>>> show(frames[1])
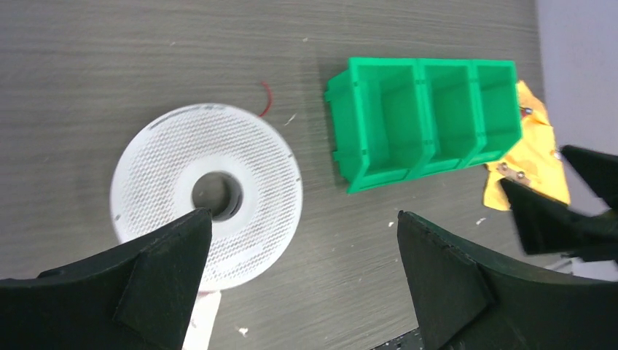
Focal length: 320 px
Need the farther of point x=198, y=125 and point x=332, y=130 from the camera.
point x=332, y=130
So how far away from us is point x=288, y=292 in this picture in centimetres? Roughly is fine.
approximately 44 cm
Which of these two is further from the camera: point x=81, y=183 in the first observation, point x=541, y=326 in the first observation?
point x=81, y=183 in the first observation
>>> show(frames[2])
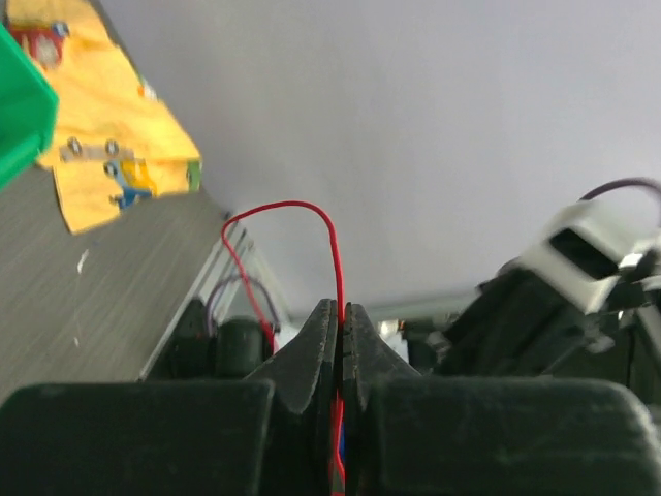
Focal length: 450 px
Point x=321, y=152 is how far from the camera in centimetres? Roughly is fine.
approximately 74 cm
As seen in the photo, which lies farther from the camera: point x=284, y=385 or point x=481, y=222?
point x=481, y=222
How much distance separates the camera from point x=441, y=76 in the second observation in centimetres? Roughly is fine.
approximately 64 cm
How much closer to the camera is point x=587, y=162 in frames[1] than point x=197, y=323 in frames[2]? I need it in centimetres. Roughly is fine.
33 cm
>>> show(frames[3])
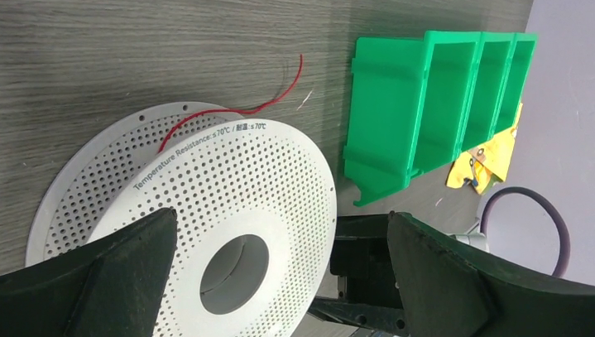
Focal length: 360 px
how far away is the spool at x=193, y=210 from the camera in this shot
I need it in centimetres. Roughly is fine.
approximately 18 cm
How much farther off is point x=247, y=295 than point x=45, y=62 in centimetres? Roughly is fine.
approximately 7 cm
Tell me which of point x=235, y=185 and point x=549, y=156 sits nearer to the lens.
point x=235, y=185
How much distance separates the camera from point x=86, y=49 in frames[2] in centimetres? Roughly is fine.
approximately 53 cm
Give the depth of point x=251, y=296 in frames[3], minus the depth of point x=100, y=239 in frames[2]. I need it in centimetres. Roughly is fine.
-30 cm
